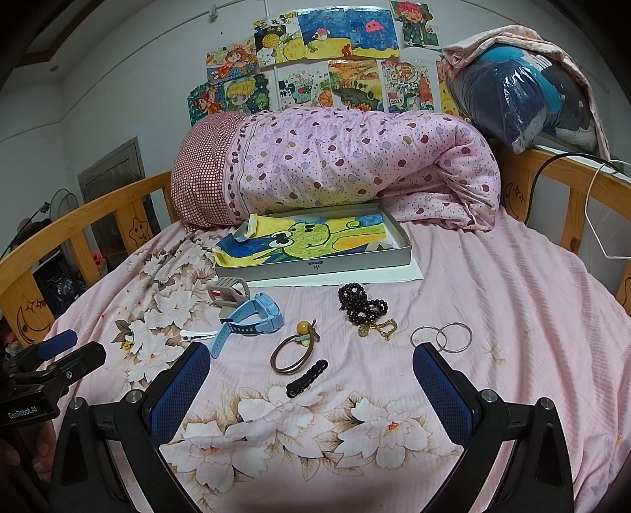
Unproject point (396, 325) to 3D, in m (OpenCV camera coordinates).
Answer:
(0.104, 0.061, 0.279)

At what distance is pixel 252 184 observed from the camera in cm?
54.3

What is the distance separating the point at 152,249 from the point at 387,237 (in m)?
0.60

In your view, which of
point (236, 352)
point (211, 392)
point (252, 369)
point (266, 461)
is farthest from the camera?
point (236, 352)

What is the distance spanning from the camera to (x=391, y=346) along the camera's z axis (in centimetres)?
25.2

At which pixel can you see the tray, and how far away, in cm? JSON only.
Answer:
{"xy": [316, 266], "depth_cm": 39.7}

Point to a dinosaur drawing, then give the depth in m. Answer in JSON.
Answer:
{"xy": [304, 241], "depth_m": 0.519}

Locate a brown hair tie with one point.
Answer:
(294,349)

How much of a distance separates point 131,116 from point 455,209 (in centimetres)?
189.0

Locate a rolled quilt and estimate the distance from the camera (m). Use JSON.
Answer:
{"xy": [355, 166], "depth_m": 0.472}

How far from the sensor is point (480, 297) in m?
0.27

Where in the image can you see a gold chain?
(379, 328)

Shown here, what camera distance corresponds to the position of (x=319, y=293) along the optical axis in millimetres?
365

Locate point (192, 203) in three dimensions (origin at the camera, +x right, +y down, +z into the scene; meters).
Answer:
(-0.343, -0.208, 0.621)

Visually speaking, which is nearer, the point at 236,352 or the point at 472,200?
the point at 236,352

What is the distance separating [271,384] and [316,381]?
1.84 inches

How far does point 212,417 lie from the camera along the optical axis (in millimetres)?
198

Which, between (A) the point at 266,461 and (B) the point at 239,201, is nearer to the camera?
(A) the point at 266,461

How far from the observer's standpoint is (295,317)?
0.32m

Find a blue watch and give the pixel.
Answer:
(252,320)

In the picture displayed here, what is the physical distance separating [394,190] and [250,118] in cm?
50.3

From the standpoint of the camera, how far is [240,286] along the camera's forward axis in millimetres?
401

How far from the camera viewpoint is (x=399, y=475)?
0.430 ft
